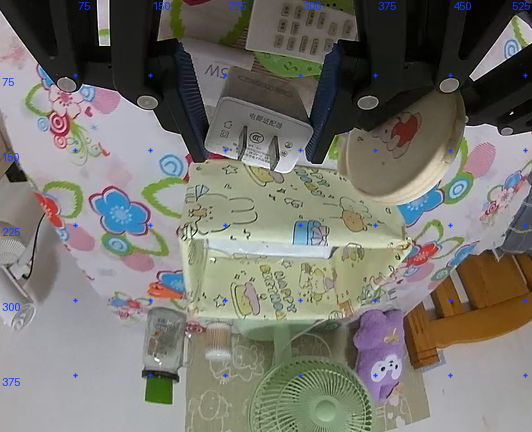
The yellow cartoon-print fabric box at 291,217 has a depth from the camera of 21.5 centimeters.
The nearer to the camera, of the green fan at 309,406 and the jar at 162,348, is the green fan.
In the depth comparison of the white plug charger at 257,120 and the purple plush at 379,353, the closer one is the white plug charger.
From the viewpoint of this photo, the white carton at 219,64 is 17.3 centimeters away.
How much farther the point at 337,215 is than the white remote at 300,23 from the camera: 7.3 centimeters.
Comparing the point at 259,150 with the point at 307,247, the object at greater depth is the point at 307,247.
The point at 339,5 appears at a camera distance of 15.6 centimeters.
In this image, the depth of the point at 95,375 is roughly 49.1 centimeters.
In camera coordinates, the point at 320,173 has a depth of 27.0 centimeters.
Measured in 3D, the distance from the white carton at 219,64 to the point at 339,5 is 10.1 centimeters.
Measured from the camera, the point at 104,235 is 33.1 centimeters away.
